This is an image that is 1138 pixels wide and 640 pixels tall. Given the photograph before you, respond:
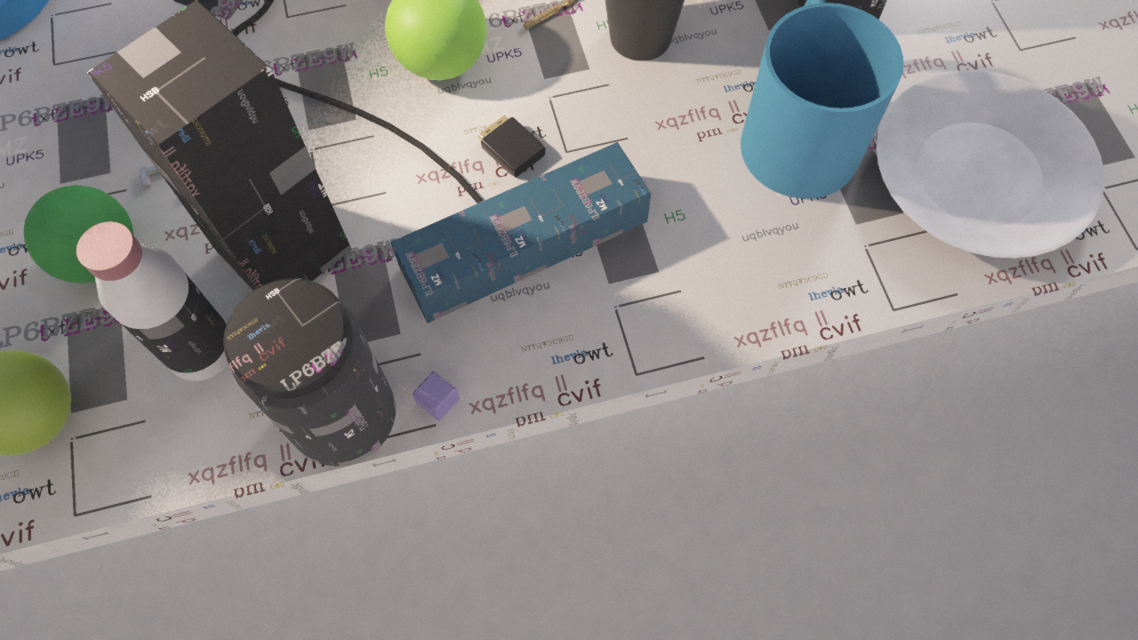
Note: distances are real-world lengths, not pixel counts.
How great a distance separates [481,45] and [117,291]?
322mm

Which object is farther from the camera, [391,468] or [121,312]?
[391,468]

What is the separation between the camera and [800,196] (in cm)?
69.0

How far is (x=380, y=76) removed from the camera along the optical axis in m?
0.741

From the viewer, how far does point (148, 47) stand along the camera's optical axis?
50.2 centimetres

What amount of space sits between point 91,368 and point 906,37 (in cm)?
65.5

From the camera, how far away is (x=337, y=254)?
667 mm

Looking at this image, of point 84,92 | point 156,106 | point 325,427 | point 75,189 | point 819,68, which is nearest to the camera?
point 156,106

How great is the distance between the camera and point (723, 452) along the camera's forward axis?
124.2 cm

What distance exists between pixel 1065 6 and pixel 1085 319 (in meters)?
0.685

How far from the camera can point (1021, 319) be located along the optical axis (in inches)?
51.88

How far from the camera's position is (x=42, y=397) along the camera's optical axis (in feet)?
1.910

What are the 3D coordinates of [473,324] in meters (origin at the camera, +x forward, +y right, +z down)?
(0.652, -0.066, 0.003)

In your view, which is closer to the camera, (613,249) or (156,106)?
(156,106)

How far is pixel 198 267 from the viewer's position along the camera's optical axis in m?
0.673

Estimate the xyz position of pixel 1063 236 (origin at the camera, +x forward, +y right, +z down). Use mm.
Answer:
(655, 342, -58)

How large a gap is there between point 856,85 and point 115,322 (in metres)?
0.549

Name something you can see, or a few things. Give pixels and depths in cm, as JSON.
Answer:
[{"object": "box", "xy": [522, 231], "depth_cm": 63.7}]
